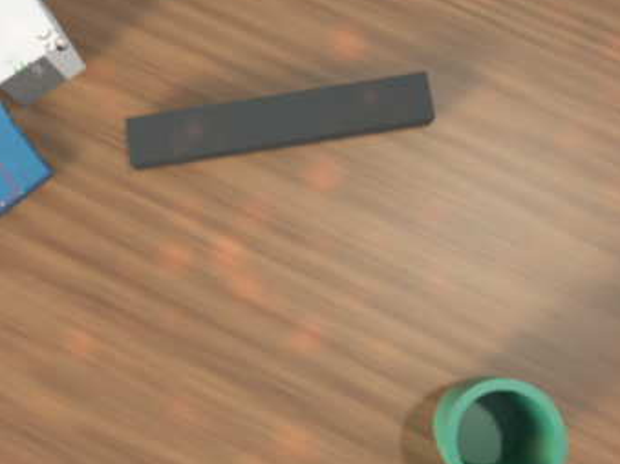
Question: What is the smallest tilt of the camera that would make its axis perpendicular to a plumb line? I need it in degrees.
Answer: 84°

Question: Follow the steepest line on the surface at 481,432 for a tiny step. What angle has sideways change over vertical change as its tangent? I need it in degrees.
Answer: 90°

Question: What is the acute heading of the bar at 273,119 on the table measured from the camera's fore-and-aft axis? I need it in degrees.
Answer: 79°

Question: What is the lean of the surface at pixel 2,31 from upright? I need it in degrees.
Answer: 90°

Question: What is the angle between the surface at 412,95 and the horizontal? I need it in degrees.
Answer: 0°

